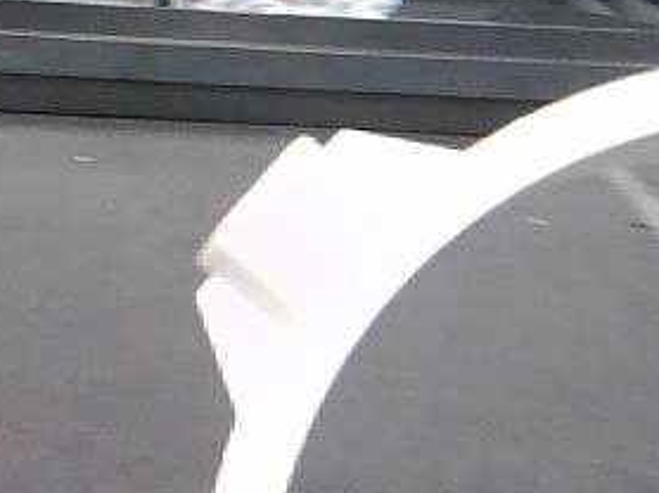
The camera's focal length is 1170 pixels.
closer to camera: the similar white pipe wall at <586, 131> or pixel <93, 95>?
the similar white pipe wall at <586, 131>
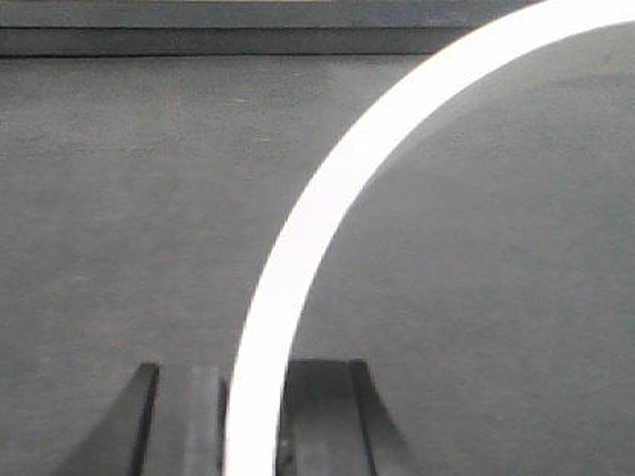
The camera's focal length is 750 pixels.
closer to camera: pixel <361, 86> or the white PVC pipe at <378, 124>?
the white PVC pipe at <378, 124>
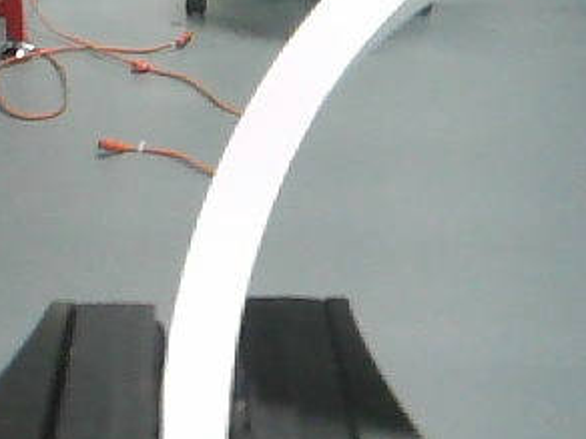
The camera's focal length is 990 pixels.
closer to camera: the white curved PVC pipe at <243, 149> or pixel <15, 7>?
the white curved PVC pipe at <243, 149>
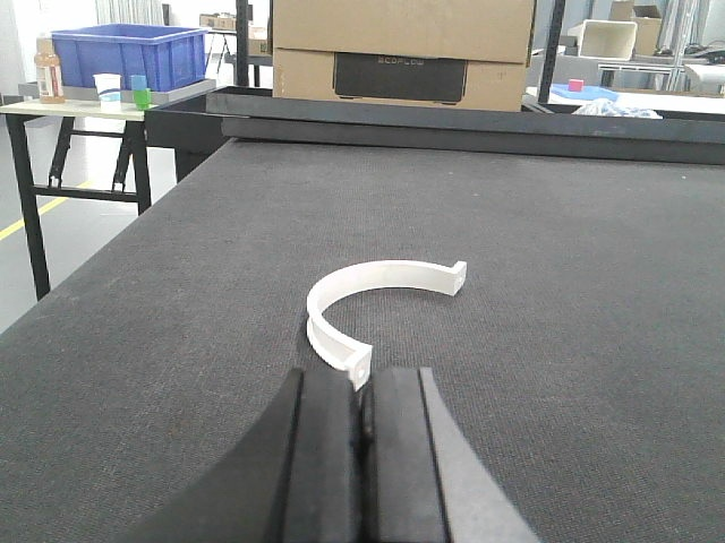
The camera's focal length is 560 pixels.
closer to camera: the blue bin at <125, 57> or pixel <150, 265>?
pixel <150, 265>
